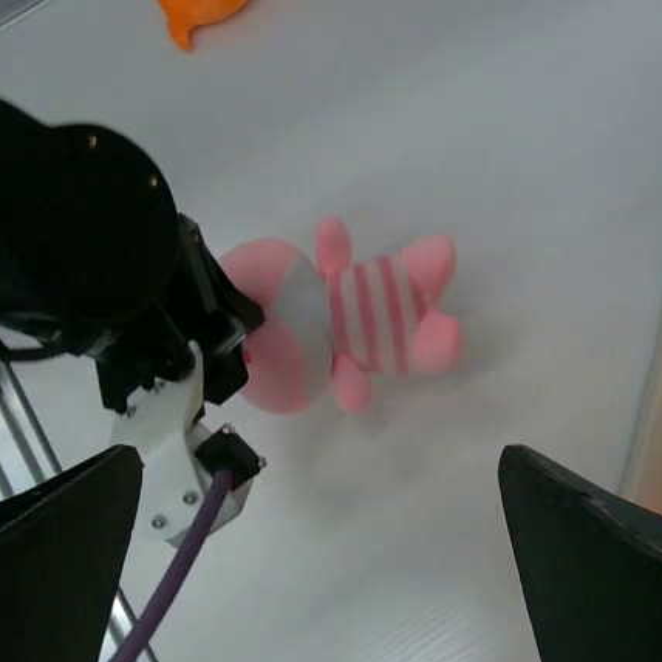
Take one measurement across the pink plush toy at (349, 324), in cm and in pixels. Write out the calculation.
Real span ≈ 12.9 cm
Edges: (331, 218), (363, 407)
Span in the image = √((363 − 331)² + (407 − 218)²) = 192 px
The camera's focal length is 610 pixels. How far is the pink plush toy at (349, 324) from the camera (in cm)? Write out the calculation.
Distance from the camera = focal length × real span / span in the image = 610 × 12.9 / 192 = 41.0 cm
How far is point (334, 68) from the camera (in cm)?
56.6
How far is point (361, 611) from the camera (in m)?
0.475
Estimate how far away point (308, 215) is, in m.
0.540
